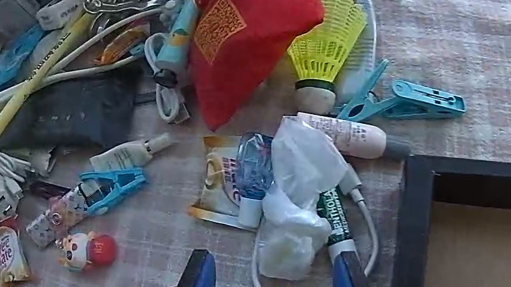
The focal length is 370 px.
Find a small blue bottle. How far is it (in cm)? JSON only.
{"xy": [253, 161], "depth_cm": 21.6}
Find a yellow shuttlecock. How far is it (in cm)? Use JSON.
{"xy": [316, 53], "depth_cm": 22.5}
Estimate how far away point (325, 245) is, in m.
0.21
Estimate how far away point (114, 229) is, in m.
0.25
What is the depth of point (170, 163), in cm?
25.7
